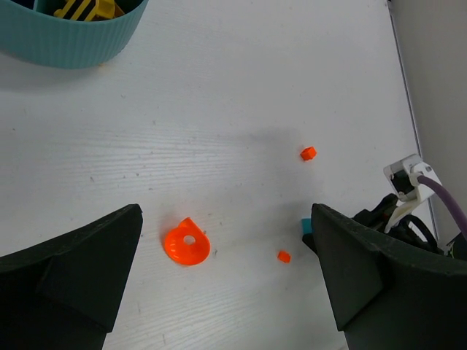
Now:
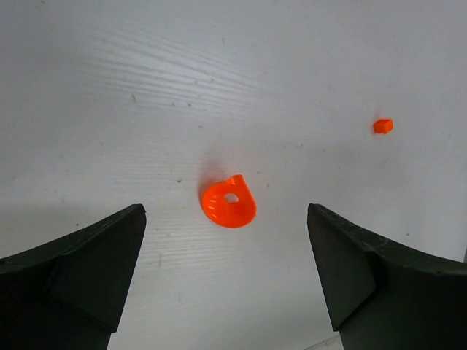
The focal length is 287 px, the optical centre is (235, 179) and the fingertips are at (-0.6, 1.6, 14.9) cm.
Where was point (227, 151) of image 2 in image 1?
[177, 203]
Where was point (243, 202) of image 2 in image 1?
[198, 241]
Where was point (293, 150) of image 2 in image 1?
[235, 190]
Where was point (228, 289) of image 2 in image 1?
[205, 322]
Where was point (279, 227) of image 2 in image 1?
[240, 258]
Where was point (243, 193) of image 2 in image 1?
[196, 233]
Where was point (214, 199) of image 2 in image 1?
[174, 243]
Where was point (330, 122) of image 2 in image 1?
[261, 161]
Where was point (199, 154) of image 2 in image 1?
[154, 210]
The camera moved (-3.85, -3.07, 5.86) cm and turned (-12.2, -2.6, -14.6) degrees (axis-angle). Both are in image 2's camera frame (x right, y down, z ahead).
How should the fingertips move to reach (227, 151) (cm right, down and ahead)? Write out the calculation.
Same point in image 1: (177, 203)
Lens distortion: small
Corrected for the turn = (177, 203) rotated by (12.2, 2.6, 14.6) degrees = (193, 128)
Parallax in x = 193 - 227 = -34 px
Pixels from centre = 193 - 235 = -42 px
Depth = (focal length · move right - pixels from centre · move ahead) / parallax = (287 · (-3.85) - (-42) · 5.86) / (-34) = (-1104.95 - (-246.12)) / (-34) = -858.83 / (-34) = 25.3 cm
Right of the camera = (x - centre x) · depth / focal length = (227 - 235) · 25.3 / 287 = -0.7 cm
Down from the camera = (y - centre y) · depth / focal length = (151 - 179) · 25.3 / 287 = -2.5 cm
Offset = (right, down, depth) - fingertips = (-0.7, -2.5, 25.3) - (-0.6, 1.6, 14.9) = (-0.1, -4.1, 10.4) cm
Between the fingers? no
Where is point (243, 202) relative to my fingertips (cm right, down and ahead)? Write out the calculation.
Same point in image 1: (198, 241)
Lens distortion: small
Corrected for the turn = (198, 241) rotated by (12.2, 2.6, 14.6) degrees = (205, 170)
Parallax in x = 205 - 243 = -38 px
Pixels from centre = 205 - 235 = -30 px
Depth = (focal length · move right - pixels from centre · move ahead) / parallax = (287 · (-3.85) - (-30) · 5.86) / (-38) = (-1104.95 - (-175.8)) / (-38) = -929.15 / (-38) = 24.5 cm
Right of the camera = (x - centre x) · depth / focal length = (243 - 235) · 24.5 / 287 = 0.7 cm
Down from the camera = (y - centre y) · depth / focal length = (202 - 179) · 24.5 / 287 = 2.0 cm
Offset = (right, down, depth) - fingertips = (0.7, 2.0, 24.5) - (-0.6, 1.6, 14.9) = (1.3, 0.4, 9.6) cm
Between the fingers? no
